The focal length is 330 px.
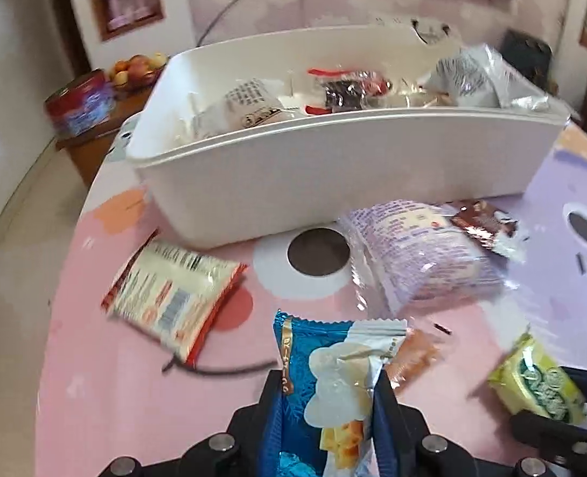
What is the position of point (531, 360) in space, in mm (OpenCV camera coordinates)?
(119, 56, 126)

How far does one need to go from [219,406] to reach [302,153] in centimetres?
14.0

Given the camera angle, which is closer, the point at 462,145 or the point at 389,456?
the point at 389,456

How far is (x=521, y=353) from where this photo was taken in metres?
0.130

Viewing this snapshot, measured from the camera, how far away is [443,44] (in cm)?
32.2

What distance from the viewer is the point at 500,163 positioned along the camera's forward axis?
0.202 meters

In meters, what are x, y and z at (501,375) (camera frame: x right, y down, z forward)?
(0.100, 0.062, 0.126)

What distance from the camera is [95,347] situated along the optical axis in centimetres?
18.3

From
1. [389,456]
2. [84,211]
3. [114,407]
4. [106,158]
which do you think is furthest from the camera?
[106,158]

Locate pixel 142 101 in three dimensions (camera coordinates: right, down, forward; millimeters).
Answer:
(-504, -477, 969)

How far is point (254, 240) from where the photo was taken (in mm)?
226

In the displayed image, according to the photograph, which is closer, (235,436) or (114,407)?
(235,436)

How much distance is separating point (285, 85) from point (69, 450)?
404 mm

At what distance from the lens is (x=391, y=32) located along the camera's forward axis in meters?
0.334

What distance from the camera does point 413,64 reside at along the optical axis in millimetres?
365

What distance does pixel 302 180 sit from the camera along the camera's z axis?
0.623ft

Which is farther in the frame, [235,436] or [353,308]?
[353,308]

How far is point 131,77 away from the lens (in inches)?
38.72

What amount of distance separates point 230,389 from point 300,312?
5.9cm

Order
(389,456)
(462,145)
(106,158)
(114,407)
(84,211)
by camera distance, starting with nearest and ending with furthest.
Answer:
(389,456), (114,407), (462,145), (84,211), (106,158)

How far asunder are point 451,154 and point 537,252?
0.101 meters

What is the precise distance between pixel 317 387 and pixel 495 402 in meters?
0.113

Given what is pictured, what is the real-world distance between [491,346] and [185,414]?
17.5cm
